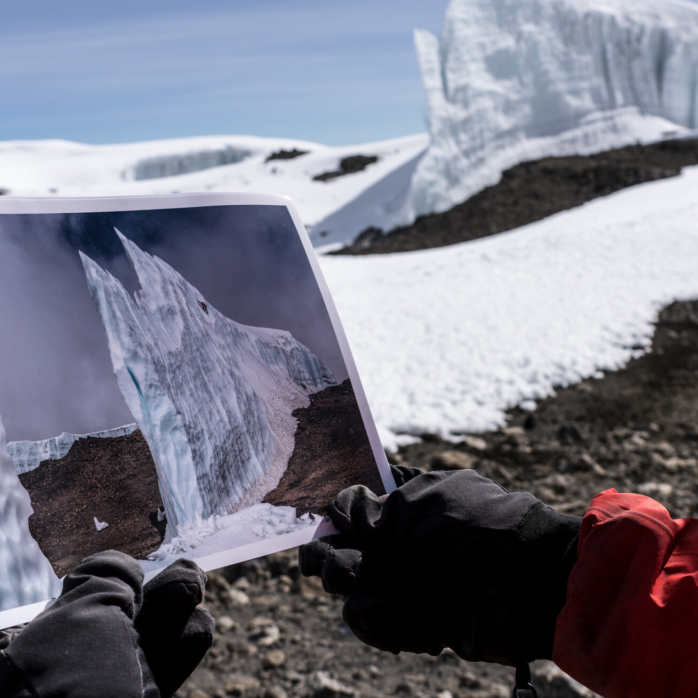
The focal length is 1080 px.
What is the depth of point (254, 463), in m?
0.82
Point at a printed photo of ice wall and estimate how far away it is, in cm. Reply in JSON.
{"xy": [95, 387], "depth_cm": 79.0}
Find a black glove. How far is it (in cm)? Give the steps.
Location: (449, 567)
Edges: (302, 550), (564, 580)
Span in pixels = √((564 - 302)² + (580 - 550)²) = 264 px
Real span ≈ 18.0 cm
Depth = focal length × real span / span in pixels = 1080 × 18.0 / 264 = 73.6 cm
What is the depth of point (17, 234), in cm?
78.7
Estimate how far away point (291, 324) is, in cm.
87.5
